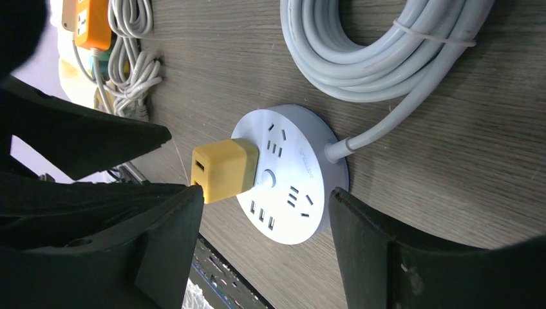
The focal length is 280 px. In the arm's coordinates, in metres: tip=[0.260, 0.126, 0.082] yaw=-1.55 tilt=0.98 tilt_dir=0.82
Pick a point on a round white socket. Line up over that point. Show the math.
Round white socket: at (285, 202)
Where the gripper would land: (316, 173)
Offset right in the picture ≈ -0.029 m
Offset up in the picture ≈ -0.030 m
Picture right, in the arm's axes = (cos(yaw), sin(yaw)) = (cos(-1.55), sin(-1.55)) = (0.021, -1.000)
Picture up, in the arm's axes = (-sin(yaw), cos(yaw)) = (1.000, 0.021)
Move = offset right × picture right + offset up × picture up = -0.029 × (0.021, -1.000) + (-0.030) × (1.000, 0.021) = (-0.031, 0.028) m
Goal = tip + move = (0.260, 0.126) + (-0.031, 0.028) = (0.229, 0.154) m
Length of the move = √((-0.031)² + 0.028²) = 0.042 m
Lined up to begin with (within 0.02 m)? 0.042 ≥ 0.02, so no
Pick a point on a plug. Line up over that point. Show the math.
Plug: at (224, 160)
Where the gripper would land: (316, 173)
Offset right in the picture ≈ -0.056 m
Offset up in the picture ≈ 0.003 m
Picture right, in the arm's axes = (cos(yaw), sin(yaw)) = (cos(-1.55), sin(-1.55)) = (0.021, -1.000)
Picture up, in the arm's axes = (-sin(yaw), cos(yaw)) = (1.000, 0.021)
Move = offset right × picture right + offset up × picture up = -0.056 × (0.021, -1.000) + 0.003 × (1.000, 0.021) = (0.002, 0.056) m
Goal = tip + move = (0.260, 0.126) + (0.002, 0.056) = (0.262, 0.182) m
Length of the move = √(0.002² + 0.056²) = 0.056 m
Lined up to begin with (within 0.02 m)? 0.056 ≥ 0.02, so no
